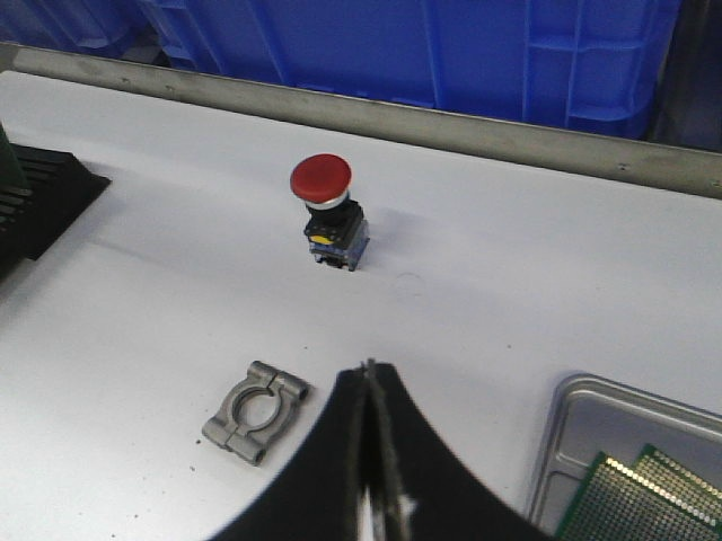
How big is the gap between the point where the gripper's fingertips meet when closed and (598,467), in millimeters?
216

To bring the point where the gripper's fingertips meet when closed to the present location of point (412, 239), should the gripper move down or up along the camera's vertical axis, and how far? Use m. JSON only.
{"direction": "up", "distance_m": 0.045}

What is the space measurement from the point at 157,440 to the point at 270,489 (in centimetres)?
29.0

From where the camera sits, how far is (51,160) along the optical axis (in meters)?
0.46

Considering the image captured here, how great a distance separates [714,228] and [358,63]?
270 mm

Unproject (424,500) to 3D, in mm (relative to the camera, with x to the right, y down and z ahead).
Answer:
(8, 30, 68)

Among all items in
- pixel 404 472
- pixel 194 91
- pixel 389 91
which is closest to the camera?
pixel 404 472

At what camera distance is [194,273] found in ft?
1.33

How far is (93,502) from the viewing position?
31.3 cm

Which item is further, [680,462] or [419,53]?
[419,53]

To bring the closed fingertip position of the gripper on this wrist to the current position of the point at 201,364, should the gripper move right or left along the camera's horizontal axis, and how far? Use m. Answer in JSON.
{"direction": "left", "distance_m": 0.103}

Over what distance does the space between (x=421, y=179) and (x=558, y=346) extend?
0.17m

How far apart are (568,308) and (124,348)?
0.946 ft

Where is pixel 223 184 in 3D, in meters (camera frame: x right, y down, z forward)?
(-0.111, -0.061, 0.462)

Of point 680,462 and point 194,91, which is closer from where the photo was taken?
point 680,462

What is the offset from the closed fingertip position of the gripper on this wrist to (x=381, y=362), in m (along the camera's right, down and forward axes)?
(0.012, 0.032, 0.222)

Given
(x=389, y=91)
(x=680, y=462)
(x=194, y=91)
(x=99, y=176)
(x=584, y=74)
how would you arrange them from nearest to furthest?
(x=680, y=462)
(x=584, y=74)
(x=389, y=91)
(x=99, y=176)
(x=194, y=91)

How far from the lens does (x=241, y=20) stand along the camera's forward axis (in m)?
0.44

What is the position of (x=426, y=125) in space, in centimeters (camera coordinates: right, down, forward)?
(5.4, -10.3, 43.4)

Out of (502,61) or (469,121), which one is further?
(469,121)

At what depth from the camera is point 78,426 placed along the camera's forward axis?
1.132 ft

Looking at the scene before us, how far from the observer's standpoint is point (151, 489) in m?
0.31

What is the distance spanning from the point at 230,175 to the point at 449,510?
430mm

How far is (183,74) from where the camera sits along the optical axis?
0.52m

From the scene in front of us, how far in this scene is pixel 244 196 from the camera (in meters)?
0.45

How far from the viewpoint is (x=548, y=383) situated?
0.31 m

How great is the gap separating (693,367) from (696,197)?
0.13m
